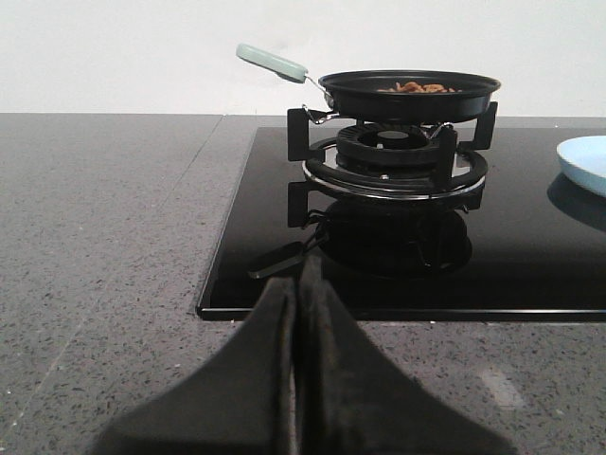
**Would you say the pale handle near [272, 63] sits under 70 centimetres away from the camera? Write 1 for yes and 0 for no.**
1

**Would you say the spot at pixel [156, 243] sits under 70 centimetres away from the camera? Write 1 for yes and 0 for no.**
1

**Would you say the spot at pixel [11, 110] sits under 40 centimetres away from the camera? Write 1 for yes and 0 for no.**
0

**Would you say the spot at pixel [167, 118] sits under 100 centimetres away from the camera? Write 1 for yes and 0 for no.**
1

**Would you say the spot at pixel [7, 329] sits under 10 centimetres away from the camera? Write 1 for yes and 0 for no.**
0

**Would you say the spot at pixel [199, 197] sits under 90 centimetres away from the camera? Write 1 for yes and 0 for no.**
1

